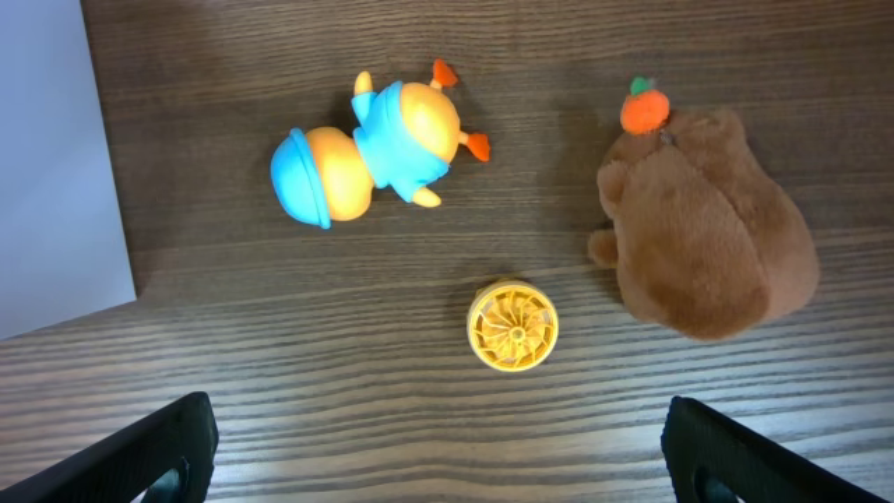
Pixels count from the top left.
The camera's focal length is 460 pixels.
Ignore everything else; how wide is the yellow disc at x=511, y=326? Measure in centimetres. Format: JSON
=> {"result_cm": 5}
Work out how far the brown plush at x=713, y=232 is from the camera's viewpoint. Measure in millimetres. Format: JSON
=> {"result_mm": 187}
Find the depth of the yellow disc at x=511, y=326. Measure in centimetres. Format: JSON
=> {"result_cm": 25}
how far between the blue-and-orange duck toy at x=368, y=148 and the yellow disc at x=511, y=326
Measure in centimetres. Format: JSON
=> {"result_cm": 12}
